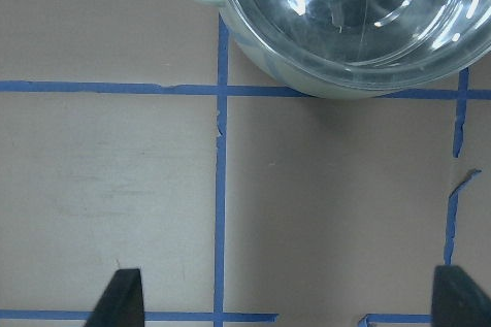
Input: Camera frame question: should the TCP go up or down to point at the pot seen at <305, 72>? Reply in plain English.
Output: Head up to aim at the pot seen at <305, 72>.
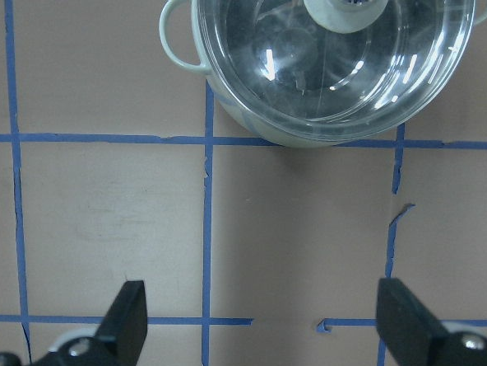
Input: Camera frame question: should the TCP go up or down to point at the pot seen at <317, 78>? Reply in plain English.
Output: Head up to aim at the pot seen at <317, 78>.
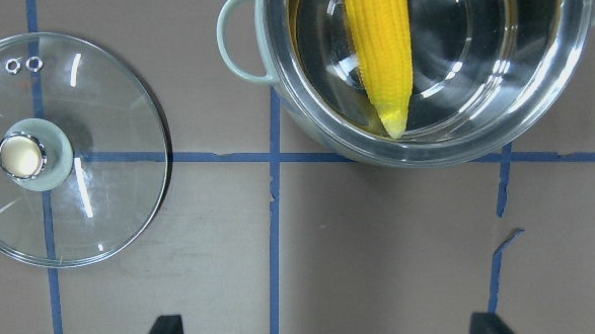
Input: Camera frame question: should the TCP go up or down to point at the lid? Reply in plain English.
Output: Head up to aim at the lid.
